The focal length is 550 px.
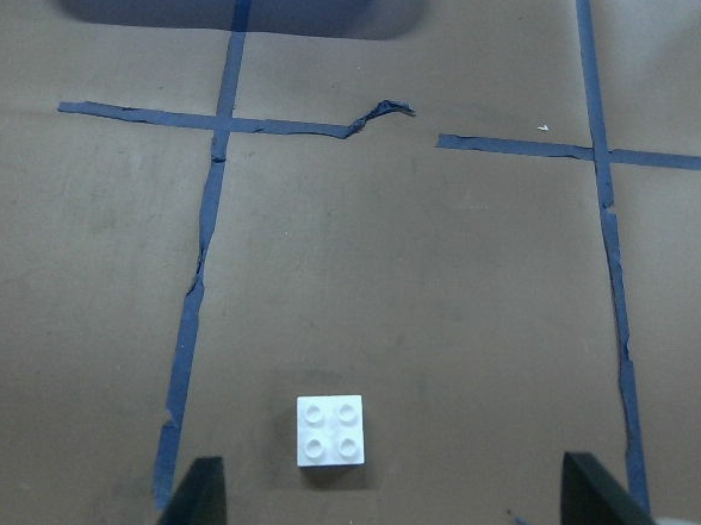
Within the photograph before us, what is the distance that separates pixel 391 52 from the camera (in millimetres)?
372

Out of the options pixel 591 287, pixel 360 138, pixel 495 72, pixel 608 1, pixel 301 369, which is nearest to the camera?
pixel 301 369

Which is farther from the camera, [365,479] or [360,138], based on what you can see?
[360,138]

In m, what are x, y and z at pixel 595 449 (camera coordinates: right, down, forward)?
(0.128, 0.098, 0.287)

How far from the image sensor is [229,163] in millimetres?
337

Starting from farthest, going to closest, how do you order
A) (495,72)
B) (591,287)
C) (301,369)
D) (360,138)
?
(495,72), (360,138), (591,287), (301,369)

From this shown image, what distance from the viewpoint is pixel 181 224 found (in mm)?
321

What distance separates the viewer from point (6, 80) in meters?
0.350

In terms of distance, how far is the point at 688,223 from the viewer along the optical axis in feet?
1.107

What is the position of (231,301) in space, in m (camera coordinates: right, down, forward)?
(-0.066, 0.022, 0.306)

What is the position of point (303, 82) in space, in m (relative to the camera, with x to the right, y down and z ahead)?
(-0.031, -0.117, 0.360)

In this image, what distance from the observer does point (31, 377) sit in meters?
0.287

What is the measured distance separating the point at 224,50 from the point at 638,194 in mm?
282

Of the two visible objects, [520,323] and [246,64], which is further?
[246,64]

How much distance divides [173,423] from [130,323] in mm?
60

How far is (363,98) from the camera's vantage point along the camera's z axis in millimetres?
358

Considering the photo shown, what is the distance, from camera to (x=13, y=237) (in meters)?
0.314

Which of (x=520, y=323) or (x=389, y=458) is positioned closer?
(x=389, y=458)

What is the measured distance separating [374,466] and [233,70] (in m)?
0.258

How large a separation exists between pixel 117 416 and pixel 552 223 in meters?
0.267

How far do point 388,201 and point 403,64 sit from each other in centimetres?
10.3

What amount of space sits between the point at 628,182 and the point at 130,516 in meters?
0.340

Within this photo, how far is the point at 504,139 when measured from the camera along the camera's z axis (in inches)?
13.88
